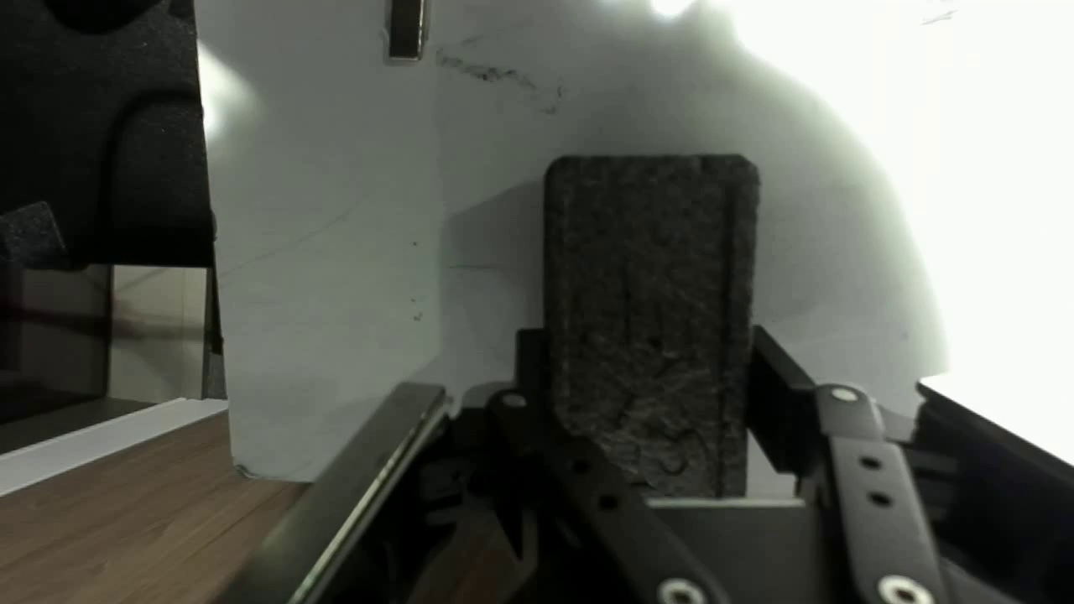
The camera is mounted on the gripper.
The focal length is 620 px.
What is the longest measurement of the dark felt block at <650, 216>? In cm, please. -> approx. 8.1 centimetres
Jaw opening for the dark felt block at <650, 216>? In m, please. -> approx. 0.049 metres
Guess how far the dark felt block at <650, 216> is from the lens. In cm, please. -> approx. 14.9 centimetres
